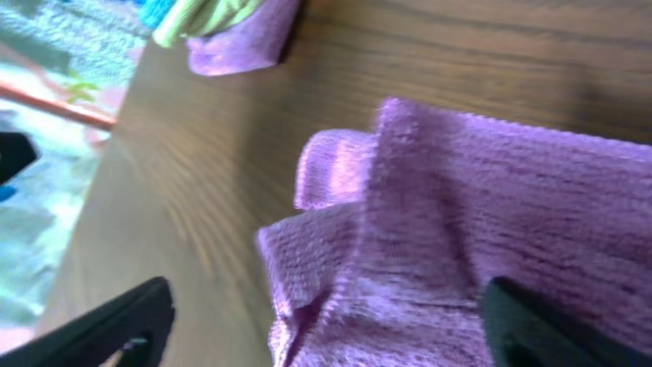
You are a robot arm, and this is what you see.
Q: Distance of the point at (490, 57) from the lens?
A. 7 centimeters
B. 31 centimeters
C. 67 centimeters
D. 15 centimeters
A: D. 15 centimeters
Q: What's the depth of the point at (609, 208) in this frame?
A. 8 centimeters
B. 2 centimeters
C. 5 centimeters
D. 3 centimeters
A: A. 8 centimeters
Q: I want to know how far the point at (26, 274) is from the point at (607, 27).
A. 116 centimeters
B. 188 centimeters
A: A. 116 centimeters
Q: Tell me the distance between the camera and the point at (333, 226).
A. 11 centimeters
B. 21 centimeters
A: A. 11 centimeters
Q: So how far away from us is the point at (561, 25) in this picture?
A. 18 centimeters
B. 13 centimeters
A: B. 13 centimeters
Q: Can you tell how far the point at (607, 27) is from the camera?
A. 7 centimeters
B. 12 centimeters
C. 5 centimeters
D. 19 centimeters
A: B. 12 centimeters
Q: For the point at (26, 274) and the point at (293, 72), how much farther from the camera is the first?
A. 115 centimeters
B. 59 centimeters
A: B. 59 centimeters
Q: How distant is the point at (333, 226) from the point at (561, 25)?
A. 24 centimeters
B. 12 centimeters
C. 17 centimeters
A: B. 12 centimeters
